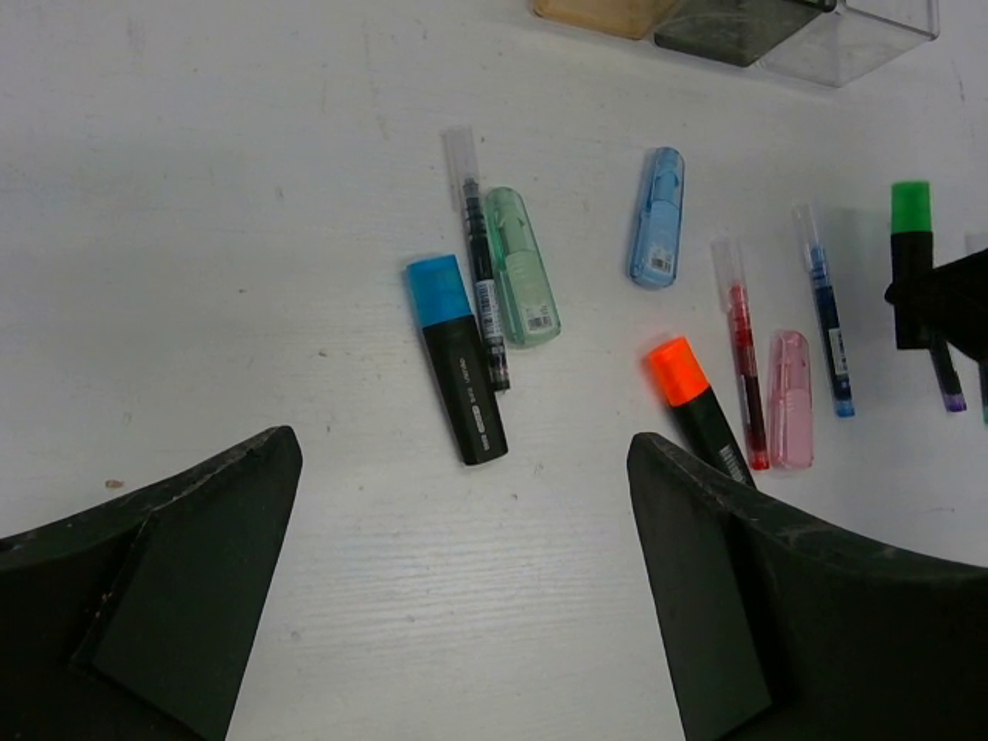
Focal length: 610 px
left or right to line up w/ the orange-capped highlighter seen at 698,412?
Right!

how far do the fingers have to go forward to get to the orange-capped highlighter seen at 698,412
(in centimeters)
11.7cm forward.

